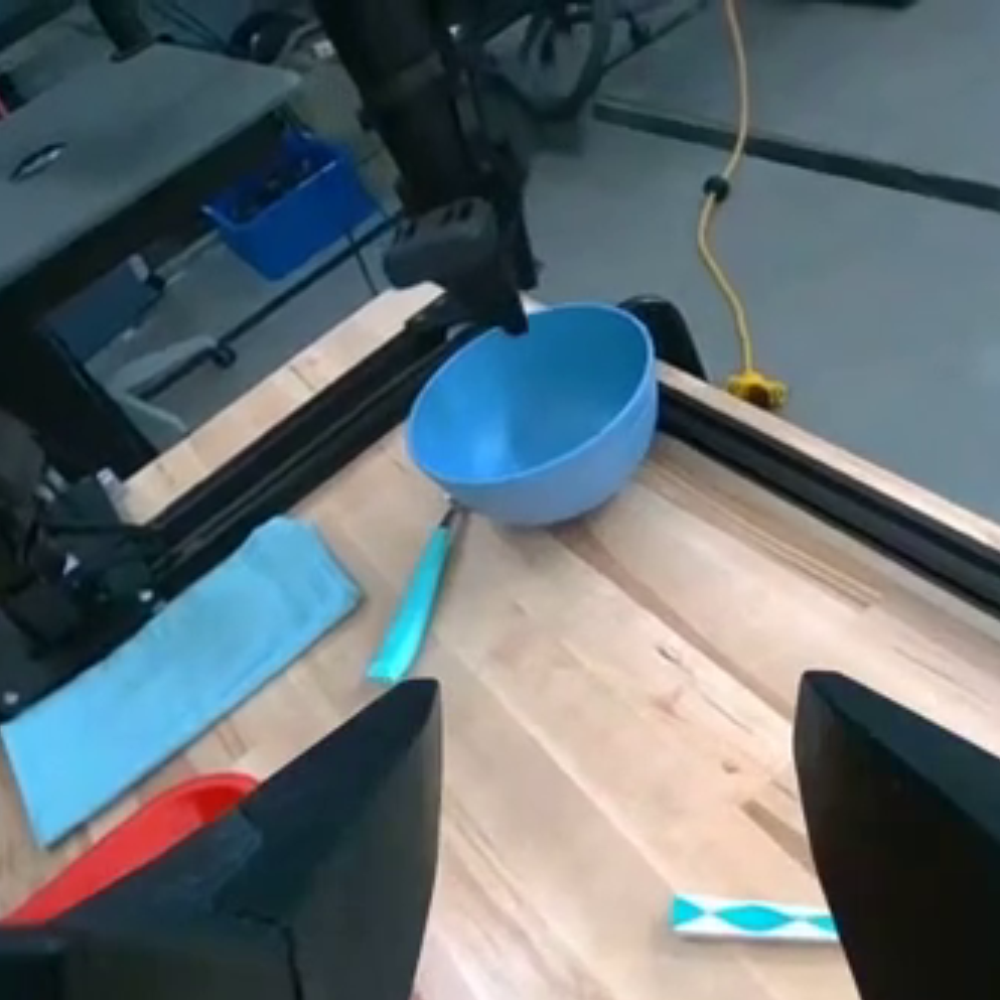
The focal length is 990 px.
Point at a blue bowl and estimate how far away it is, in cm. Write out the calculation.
Position in the image: (536, 412)
Edges: (412, 415), (657, 415)
Apparent span = 657 − 412 = 245 px
Physical span ≈ 14.8 cm
Distance = focal length × physical span / apparent span = 990 × 14.8 / 245 = 59.8 cm
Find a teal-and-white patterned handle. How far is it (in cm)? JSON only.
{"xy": [708, 919], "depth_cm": 38.3}
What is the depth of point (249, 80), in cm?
100.1
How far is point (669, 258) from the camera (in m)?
2.37
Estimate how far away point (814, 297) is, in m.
2.05
